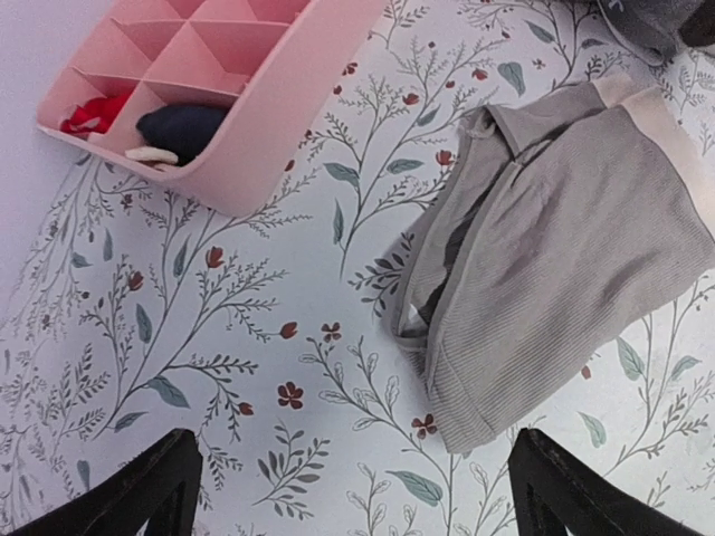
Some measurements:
Q1. Starting from the middle of the photo, should the arm slide left or right to touch the ribbed grey cloth at pixel (566, 229)?
1) right 2) left
A1. 1

Q2. Suppose the ribbed grey cloth at pixel (566, 229) gets flicked horizontally so it leaves the picture as soon as possible. Does it go right or left?
1) right 2) left
A2. 1

